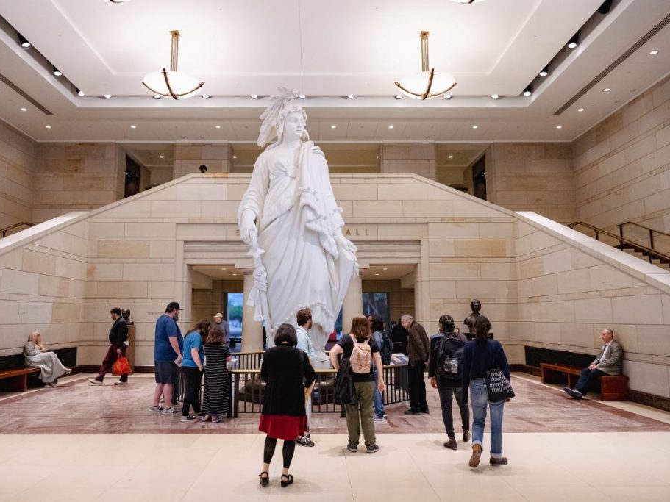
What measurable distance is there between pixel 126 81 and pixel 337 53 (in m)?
6.19

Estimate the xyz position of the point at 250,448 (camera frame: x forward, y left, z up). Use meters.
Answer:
(4.68, 0.87, -2.02)

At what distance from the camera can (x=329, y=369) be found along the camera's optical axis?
19.0ft

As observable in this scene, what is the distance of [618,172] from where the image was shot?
14236 millimetres

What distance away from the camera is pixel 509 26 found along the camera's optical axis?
11.0 metres

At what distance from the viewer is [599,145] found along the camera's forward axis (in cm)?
1539

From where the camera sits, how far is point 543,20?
34.7 ft

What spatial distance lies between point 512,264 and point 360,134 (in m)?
7.31

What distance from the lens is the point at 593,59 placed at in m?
11.6

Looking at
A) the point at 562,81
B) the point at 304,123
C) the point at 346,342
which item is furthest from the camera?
the point at 562,81

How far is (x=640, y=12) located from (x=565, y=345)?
23.6 ft

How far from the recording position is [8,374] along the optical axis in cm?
788

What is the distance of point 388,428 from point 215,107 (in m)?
11.9

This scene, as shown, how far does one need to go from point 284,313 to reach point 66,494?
3.02m

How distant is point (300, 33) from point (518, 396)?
31.0ft

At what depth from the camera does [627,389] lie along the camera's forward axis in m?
7.68

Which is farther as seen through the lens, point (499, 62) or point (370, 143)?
point (370, 143)

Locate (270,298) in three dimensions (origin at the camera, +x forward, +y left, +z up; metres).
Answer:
(5.95, 0.84, -0.61)

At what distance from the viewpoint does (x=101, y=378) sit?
9.34m

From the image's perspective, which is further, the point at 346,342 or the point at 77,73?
the point at 77,73

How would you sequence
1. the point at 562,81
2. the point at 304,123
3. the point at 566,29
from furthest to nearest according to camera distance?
the point at 562,81
the point at 566,29
the point at 304,123

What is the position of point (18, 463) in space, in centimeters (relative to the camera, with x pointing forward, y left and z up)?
(413, 289, -194)
